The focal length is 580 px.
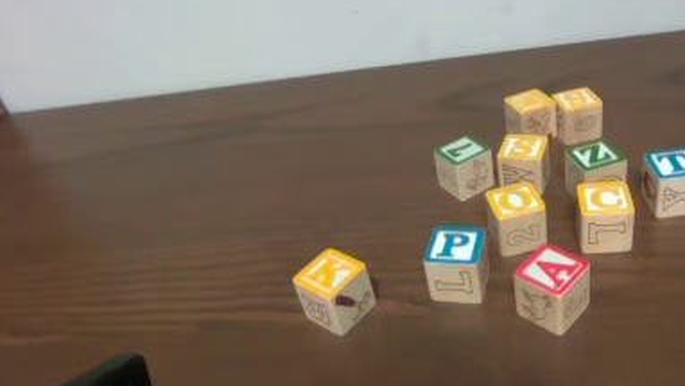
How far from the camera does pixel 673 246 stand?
0.313 metres

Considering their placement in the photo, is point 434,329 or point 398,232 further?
point 398,232

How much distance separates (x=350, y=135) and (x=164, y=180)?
16.1 centimetres

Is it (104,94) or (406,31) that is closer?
(406,31)

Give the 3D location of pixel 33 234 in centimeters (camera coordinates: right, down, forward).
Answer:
(-23.7, 3.2, 49.4)

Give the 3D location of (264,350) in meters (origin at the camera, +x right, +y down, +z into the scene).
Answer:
(-0.041, 0.086, 0.331)

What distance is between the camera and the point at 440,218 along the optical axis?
387mm

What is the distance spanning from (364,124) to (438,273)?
0.770ft

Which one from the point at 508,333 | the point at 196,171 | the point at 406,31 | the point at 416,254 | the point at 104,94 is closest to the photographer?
the point at 508,333

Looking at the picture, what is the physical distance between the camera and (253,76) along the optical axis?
656 millimetres

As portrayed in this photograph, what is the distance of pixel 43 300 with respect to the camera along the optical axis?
41.9 cm

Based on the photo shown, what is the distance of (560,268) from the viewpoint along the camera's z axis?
28.3 centimetres

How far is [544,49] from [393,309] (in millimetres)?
364

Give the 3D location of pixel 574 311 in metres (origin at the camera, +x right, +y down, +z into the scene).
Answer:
(0.119, 0.061, 0.286)

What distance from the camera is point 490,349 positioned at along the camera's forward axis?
0.291 m

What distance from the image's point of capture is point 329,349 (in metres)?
0.320

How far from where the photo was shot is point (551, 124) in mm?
426

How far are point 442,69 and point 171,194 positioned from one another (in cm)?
28.3

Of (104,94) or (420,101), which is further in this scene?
(104,94)

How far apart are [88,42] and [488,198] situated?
0.507 m

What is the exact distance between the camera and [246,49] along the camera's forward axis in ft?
2.094

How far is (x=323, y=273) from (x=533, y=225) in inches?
4.86

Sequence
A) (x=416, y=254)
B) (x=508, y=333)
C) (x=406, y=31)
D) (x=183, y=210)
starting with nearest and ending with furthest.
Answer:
1. (x=508, y=333)
2. (x=416, y=254)
3. (x=183, y=210)
4. (x=406, y=31)
